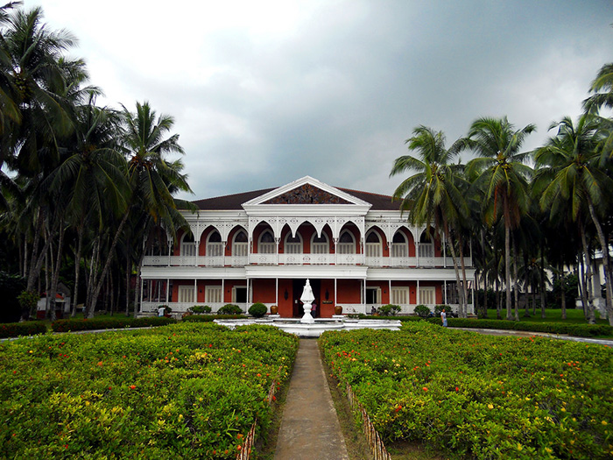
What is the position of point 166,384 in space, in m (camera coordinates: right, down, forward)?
(-1.94, 2.14, 5.75)

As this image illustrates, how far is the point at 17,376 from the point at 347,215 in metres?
22.1

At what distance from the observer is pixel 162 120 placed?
23969 millimetres

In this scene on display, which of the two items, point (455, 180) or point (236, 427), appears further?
point (455, 180)

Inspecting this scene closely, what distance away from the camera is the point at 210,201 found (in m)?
31.0

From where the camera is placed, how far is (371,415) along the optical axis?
16.5 feet

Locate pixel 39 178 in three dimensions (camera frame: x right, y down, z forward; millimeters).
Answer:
(-13510, -2618, 20953)

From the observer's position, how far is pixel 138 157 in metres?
23.3

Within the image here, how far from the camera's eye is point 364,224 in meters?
26.9

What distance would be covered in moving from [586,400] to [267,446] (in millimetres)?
3834

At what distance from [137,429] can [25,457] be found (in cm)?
102

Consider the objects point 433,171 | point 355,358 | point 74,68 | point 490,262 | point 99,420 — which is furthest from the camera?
point 490,262

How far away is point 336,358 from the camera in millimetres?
8477

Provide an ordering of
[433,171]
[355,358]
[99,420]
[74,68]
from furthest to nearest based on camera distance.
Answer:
[433,171], [74,68], [355,358], [99,420]

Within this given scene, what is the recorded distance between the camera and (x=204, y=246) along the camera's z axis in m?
29.0

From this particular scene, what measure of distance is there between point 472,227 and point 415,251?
13.0ft

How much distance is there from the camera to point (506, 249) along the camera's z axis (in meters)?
22.6

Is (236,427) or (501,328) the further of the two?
(501,328)

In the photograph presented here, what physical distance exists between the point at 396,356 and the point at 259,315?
651 inches

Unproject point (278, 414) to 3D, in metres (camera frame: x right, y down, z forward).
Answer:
(-0.42, 2.83, 6.34)

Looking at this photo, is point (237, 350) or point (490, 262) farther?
point (490, 262)

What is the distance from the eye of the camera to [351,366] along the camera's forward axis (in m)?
7.24

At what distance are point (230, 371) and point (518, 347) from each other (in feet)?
20.6
